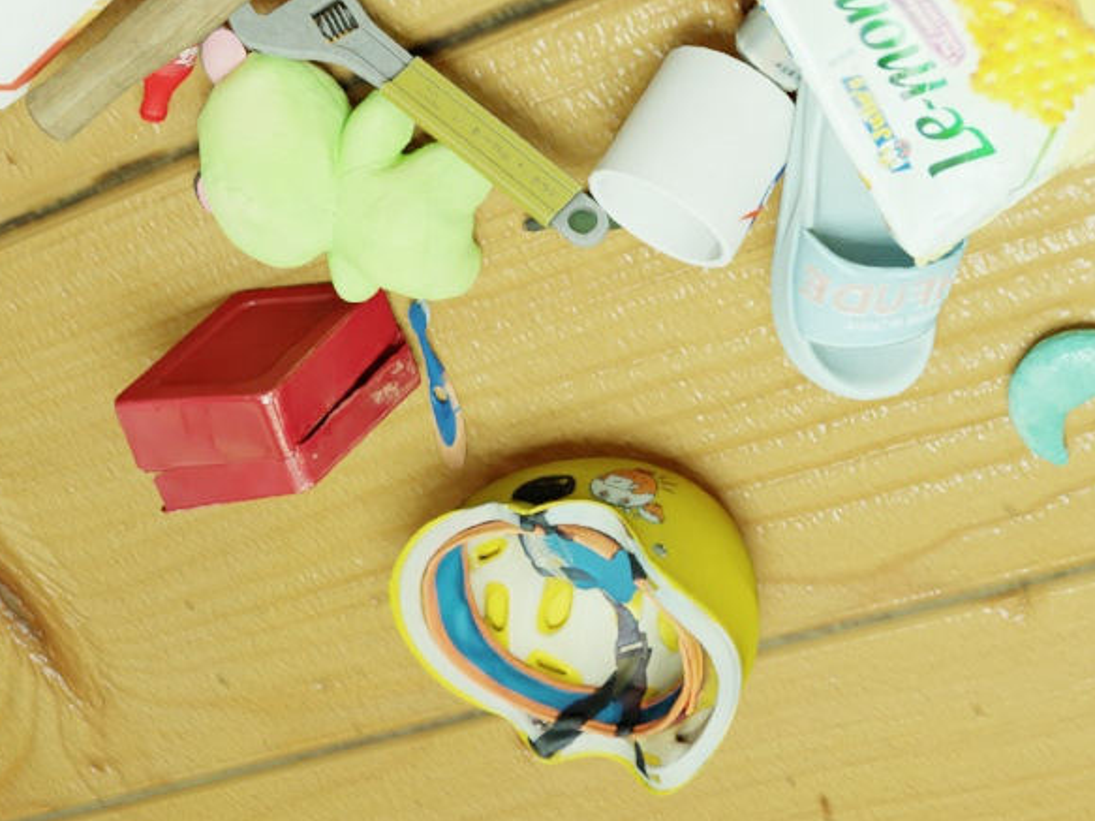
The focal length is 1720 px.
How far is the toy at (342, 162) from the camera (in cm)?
105.7
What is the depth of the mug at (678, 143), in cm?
98.7
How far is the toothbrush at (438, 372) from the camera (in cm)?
115.8
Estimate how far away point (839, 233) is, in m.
0.93
